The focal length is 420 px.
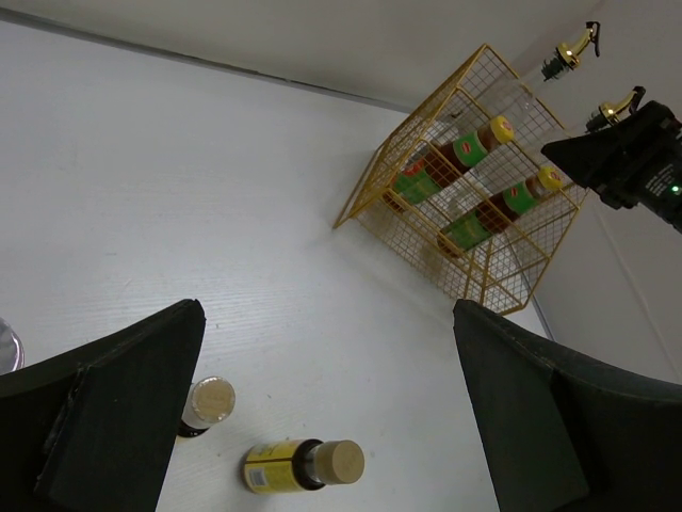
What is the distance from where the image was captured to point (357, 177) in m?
0.65

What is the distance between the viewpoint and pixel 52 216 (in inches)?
15.02

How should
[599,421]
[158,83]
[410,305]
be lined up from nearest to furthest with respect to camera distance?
[599,421]
[158,83]
[410,305]

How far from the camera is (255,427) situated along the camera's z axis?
0.41 meters

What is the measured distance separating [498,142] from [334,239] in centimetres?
23.9

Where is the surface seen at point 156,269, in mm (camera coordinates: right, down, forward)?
(-189, 7, 416)

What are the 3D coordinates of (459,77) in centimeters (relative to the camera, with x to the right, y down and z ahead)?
(14.9, -23.8, 53.4)

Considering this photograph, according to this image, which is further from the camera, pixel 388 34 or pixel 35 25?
pixel 388 34

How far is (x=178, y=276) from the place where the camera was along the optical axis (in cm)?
42.7

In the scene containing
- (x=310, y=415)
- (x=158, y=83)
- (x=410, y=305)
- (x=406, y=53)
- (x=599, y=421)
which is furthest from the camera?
(x=406, y=53)

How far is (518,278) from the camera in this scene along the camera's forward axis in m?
0.81

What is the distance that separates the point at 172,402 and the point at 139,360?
0.086 ft

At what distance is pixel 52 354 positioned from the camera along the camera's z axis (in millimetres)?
340

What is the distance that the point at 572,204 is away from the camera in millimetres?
600

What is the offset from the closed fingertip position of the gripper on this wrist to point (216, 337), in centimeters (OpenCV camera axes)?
(-12.4, 6.1, 27.5)

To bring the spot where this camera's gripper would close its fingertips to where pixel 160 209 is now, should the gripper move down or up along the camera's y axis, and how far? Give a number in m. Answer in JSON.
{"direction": "up", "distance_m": 0.073}

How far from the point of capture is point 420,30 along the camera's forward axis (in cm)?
67.3

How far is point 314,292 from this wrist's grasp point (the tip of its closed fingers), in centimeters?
37.0

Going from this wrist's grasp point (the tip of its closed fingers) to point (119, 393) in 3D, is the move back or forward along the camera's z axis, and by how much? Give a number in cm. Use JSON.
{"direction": "back", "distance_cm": 5.5}

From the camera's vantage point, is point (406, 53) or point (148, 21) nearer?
point (148, 21)

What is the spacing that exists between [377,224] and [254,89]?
10.58 inches

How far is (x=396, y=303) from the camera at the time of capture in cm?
59.0

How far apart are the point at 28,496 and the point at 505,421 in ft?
0.33

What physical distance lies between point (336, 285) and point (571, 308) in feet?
1.78

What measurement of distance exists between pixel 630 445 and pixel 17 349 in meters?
0.26

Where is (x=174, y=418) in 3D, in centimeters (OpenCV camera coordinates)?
(-5.1, 4.7, 12.5)

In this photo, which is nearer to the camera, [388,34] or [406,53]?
[388,34]
